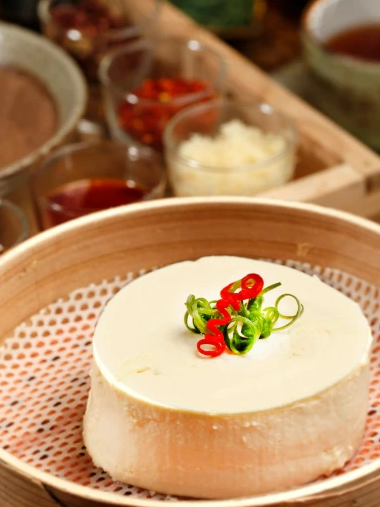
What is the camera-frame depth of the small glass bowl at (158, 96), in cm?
116.2
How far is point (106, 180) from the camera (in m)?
1.09
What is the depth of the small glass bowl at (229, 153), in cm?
109.4
